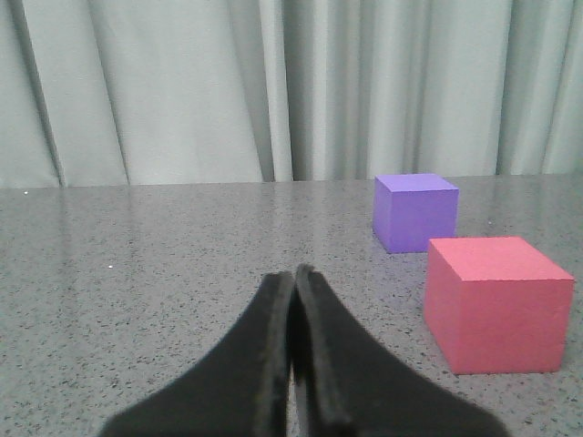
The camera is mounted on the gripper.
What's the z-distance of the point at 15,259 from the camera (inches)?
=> around 16.4 inches
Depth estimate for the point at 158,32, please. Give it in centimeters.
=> around 60.1 centimeters
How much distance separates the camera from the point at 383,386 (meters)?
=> around 0.066 meters
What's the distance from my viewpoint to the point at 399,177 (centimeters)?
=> around 44.3 centimeters
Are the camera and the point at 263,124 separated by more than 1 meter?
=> no
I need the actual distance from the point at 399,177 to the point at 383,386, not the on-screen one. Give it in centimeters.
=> around 39.2 centimeters
